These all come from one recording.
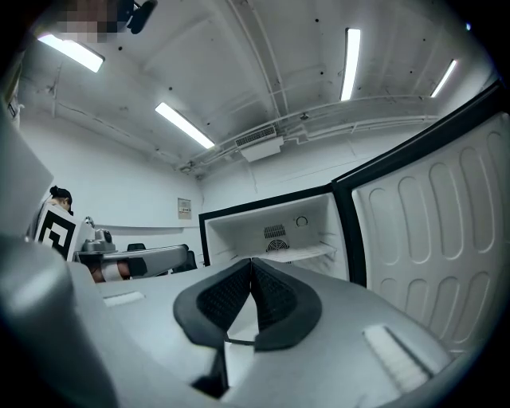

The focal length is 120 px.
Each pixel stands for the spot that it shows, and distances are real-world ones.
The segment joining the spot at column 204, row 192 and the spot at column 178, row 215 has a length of 1.15 metres.
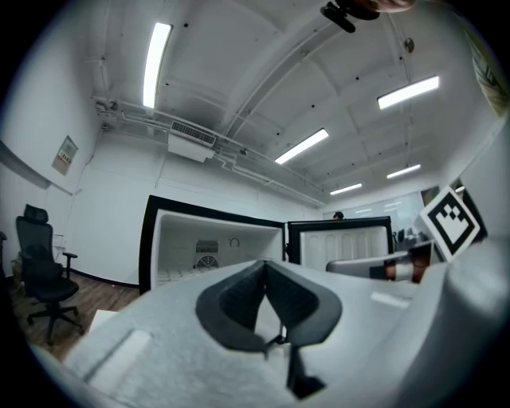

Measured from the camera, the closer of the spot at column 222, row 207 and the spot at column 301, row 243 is the spot at column 301, row 243.
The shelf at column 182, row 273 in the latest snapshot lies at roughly 0.32 metres from the camera.
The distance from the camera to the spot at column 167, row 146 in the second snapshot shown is 2.21 metres.
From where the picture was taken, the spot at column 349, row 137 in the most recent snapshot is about 2.52 metres away.
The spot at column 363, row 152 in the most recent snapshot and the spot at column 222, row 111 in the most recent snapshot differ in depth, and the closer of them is the spot at column 222, row 111 in the most recent snapshot.
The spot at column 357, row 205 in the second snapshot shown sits 4.18 metres from the camera.
